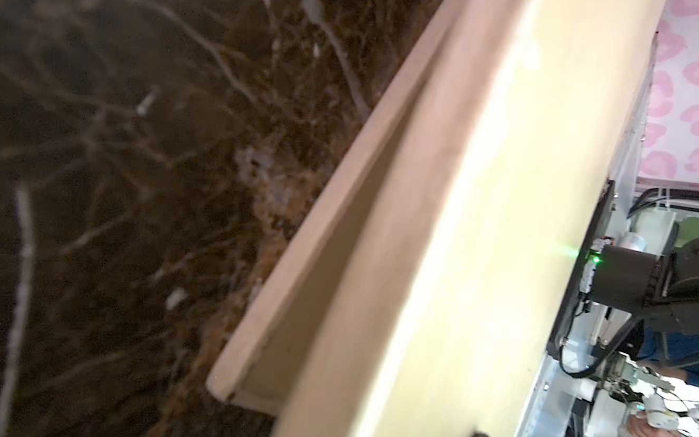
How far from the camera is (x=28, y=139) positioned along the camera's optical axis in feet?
0.172

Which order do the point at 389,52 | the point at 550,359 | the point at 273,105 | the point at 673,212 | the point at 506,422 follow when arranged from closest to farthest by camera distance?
the point at 273,105 → the point at 389,52 → the point at 506,422 → the point at 550,359 → the point at 673,212

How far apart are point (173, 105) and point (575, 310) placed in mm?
441

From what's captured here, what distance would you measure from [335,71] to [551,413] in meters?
0.548

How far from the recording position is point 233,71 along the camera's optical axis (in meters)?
0.070

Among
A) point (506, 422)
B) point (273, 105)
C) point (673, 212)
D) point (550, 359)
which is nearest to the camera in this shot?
point (273, 105)

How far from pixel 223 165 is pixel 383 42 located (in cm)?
5.2

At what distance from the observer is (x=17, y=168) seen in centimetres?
5.2

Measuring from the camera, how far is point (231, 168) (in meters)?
0.073

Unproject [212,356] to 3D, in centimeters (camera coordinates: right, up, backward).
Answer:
(-2.9, -2.8, -7.7)

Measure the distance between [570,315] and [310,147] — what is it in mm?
395

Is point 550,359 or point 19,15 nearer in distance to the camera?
point 19,15

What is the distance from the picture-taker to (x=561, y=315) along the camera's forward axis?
33.2 centimetres

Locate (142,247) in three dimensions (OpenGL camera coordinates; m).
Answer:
(-0.035, -0.005, -0.064)

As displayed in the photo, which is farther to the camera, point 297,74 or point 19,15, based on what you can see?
point 297,74

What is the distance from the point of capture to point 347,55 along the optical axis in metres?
0.087

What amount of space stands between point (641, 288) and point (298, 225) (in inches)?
15.38

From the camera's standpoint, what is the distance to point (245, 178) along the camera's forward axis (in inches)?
2.94

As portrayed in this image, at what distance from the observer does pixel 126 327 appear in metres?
0.064

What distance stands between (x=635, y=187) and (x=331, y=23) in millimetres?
778

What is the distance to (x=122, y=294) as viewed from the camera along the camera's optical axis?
0.063m

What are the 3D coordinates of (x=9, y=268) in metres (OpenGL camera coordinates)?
(-0.047, -0.007, -0.053)
